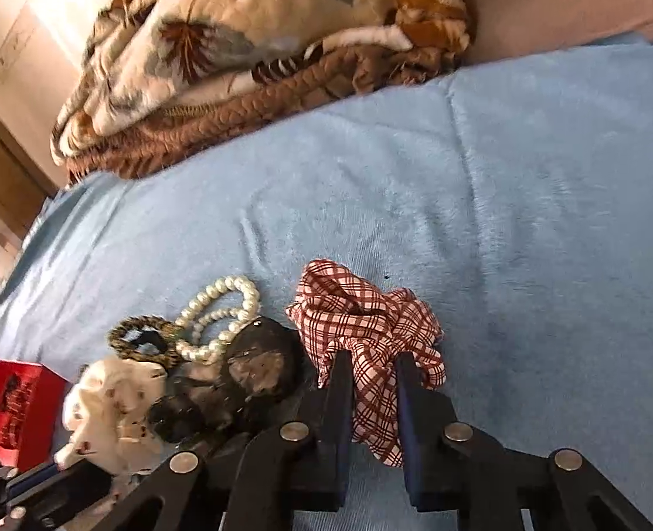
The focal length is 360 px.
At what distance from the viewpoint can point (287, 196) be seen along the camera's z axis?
0.29 meters

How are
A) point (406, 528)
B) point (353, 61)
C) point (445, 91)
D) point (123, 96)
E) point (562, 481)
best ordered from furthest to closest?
1. point (123, 96)
2. point (353, 61)
3. point (445, 91)
4. point (406, 528)
5. point (562, 481)

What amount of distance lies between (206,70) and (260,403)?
0.36 m

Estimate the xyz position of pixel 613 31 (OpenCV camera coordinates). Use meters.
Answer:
(0.319, -0.276, 0.246)

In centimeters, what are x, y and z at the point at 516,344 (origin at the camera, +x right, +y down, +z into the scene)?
(8.6, 3.7, 14.5)

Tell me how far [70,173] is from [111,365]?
77.3 centimetres

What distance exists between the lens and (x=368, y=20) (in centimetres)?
32.0

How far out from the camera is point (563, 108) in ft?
0.72

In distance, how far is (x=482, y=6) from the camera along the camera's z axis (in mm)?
284

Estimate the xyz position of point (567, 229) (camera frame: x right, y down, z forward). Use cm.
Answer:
(13.1, -2.0, 16.4)

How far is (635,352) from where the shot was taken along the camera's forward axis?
11.2 cm

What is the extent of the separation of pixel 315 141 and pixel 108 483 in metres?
0.31

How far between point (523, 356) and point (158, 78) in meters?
0.45

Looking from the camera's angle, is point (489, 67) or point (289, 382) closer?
point (289, 382)

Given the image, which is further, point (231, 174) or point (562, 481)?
point (231, 174)

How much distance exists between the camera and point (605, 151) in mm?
178

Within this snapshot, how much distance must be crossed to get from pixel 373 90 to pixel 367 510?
37.8 cm

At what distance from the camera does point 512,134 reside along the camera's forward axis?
22.5 cm

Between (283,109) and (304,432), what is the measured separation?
0.39m

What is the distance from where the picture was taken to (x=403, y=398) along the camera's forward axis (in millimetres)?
91

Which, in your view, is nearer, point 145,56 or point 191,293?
point 191,293

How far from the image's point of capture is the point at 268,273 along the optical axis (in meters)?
0.24

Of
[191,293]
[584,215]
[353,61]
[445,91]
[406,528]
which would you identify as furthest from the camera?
[353,61]
